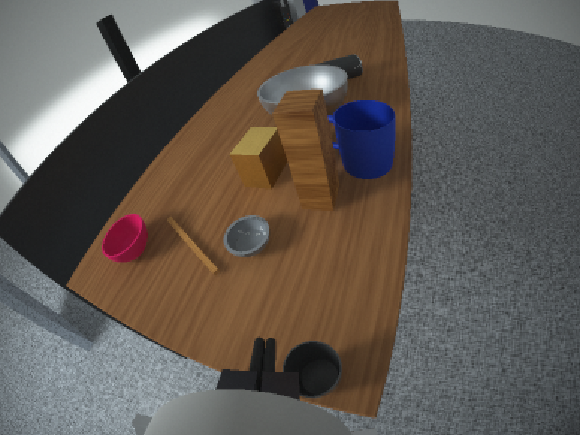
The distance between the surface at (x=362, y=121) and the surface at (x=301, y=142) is 15 centimeters.
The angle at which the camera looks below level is 48°.
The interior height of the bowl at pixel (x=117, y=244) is 3 centimeters.
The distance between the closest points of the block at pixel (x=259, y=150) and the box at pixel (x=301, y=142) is 5 centimeters.
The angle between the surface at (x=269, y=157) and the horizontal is 90°.
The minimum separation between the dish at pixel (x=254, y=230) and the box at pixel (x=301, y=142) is 5 centimeters.
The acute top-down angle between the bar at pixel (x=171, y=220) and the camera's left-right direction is 46°.
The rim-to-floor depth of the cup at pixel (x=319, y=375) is 5 centimeters.
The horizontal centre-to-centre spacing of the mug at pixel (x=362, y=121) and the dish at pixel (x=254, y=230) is 20 centimeters.
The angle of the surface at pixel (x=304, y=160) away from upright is 0°.
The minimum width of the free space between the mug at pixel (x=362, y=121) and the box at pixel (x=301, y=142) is 2 centimeters.
